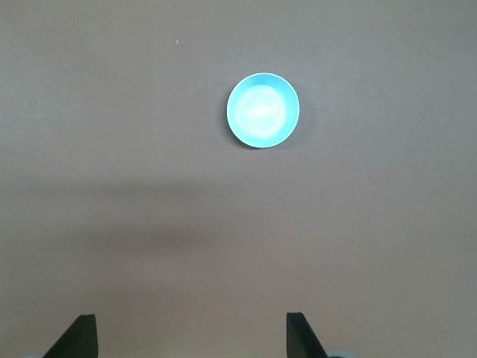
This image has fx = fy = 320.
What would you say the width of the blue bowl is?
4.8 in
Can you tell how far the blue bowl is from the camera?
22.2 in
